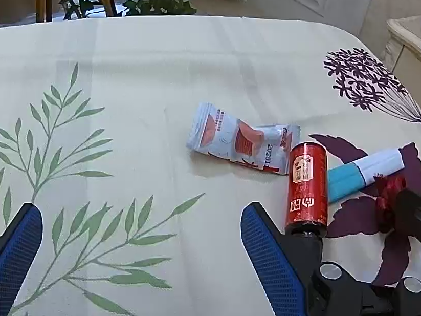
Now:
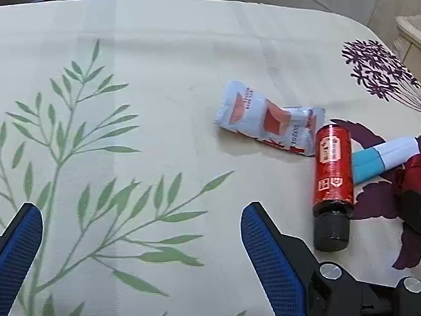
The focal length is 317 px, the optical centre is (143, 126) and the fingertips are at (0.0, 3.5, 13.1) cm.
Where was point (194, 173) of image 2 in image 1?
[165, 197]
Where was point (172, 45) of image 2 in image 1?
[148, 67]
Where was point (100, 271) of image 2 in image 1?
[71, 293]
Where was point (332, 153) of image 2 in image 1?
[305, 173]
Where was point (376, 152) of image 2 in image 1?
[355, 167]
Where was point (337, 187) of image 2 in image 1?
[309, 208]
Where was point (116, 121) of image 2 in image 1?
[91, 146]
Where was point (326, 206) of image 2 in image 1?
[298, 227]
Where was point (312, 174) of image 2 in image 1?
[286, 194]
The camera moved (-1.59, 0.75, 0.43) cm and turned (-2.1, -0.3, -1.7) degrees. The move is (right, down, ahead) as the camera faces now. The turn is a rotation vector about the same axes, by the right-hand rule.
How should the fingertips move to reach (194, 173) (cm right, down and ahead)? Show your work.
In image 1: (165, 197)
Lens distortion: small
Without the rotation = (165, 197) rotated by (2.1, 0.3, 1.7) degrees = (165, 186)
Shift in x = 165 - 194 = -29 px
Pixels from centre = 165 - 143 = 22 px
Depth = (focal length * move right - pixels from centre * move ahead) / shift = (317 * (-1.59) - 22 * 0.43) / (-29) = (-504.03 - 9.46) / (-29) = -513.49 / (-29) = 17.7 cm
Right of the camera = (x - centre x) * depth / focal length = (194 - 143) * 17.7 / 317 = 2.8 cm
Down from the camera = (y - centre y) * depth / focal length = (173 - 126) * 17.7 / 317 = 2.6 cm
From the fingertips = (right, down, depth) - fingertips = (2.8, 2.6, 17.7) - (0.0, 3.5, 13.1) = (2.8, -0.9, 4.6) cm
Would the fingertips close on that exact spot? no
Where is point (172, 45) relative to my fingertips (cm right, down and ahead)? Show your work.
In image 1: (148, 67)
Lens distortion: small
Without the rotation = (148, 67) rotated by (2.1, 0.3, 1.7) degrees = (152, 55)
Shift in x = 152 - 172 = -20 px
Pixels from centre = 152 - 143 = 9 px
Depth = (focal length * move right - pixels from centre * move ahead) / shift = (317 * (-1.59) - 9 * 0.43) / (-20) = (-504.03 - 3.87) / (-20) = -507.9 / (-20) = 25.4 cm
Right of the camera ≈ 2.4 cm
Down from the camera ≈ -6.7 cm
From the fingertips = (right, down, depth) - fingertips = (2.4, -6.7, 25.4) - (0.0, 3.5, 13.1) = (2.4, -10.2, 12.3) cm
Would the fingertips close on that exact spot? no
